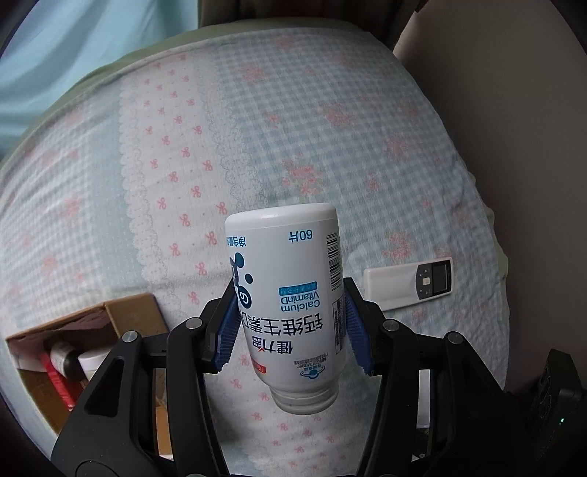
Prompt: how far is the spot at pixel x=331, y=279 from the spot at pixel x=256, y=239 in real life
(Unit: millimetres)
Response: 32 millimetres

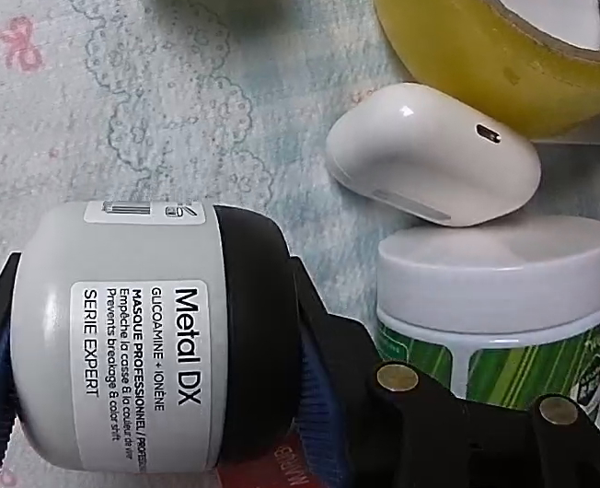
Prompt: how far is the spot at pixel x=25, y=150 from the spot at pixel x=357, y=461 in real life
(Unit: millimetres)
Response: 114 millimetres

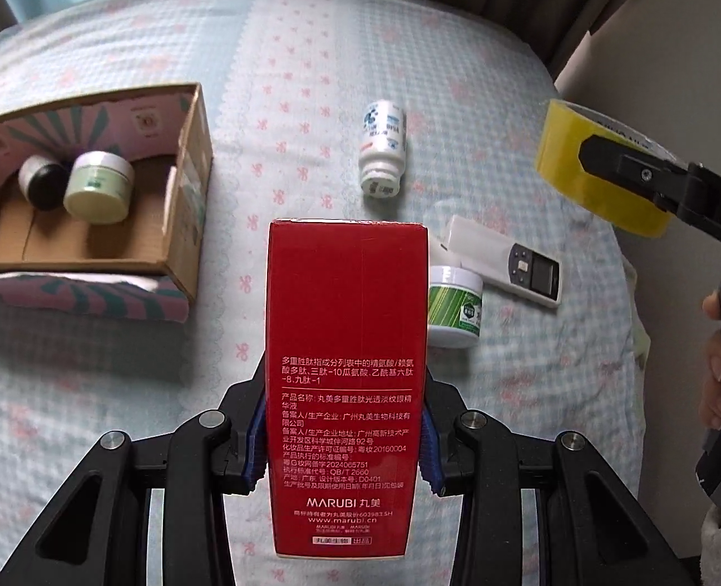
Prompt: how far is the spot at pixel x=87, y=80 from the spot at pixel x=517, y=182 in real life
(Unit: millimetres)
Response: 629 millimetres

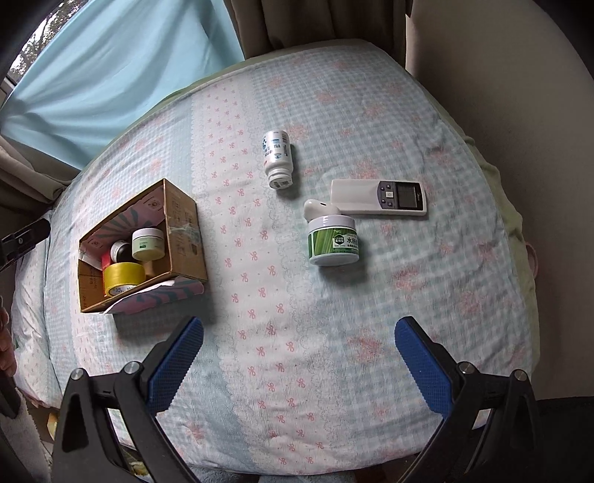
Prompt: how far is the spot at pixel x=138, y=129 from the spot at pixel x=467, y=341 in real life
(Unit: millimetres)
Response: 984 millimetres

